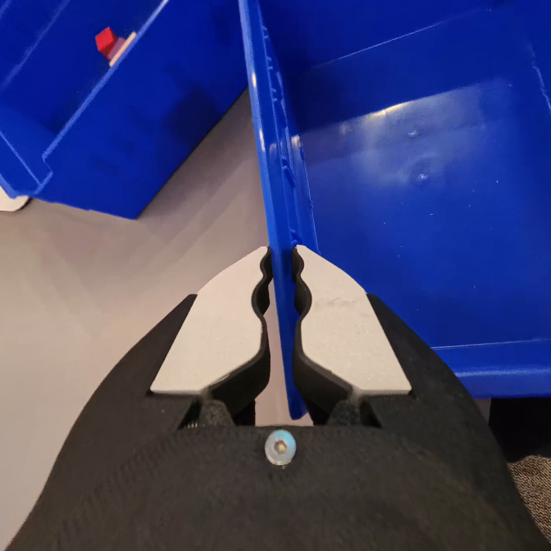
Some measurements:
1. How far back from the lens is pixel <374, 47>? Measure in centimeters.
20.1
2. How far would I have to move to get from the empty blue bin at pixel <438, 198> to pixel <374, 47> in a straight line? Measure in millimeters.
137
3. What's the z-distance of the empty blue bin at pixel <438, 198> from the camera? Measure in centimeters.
18.2
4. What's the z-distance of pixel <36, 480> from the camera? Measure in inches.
11.0
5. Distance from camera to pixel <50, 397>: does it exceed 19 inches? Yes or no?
No.
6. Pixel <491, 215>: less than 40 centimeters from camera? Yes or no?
Yes.
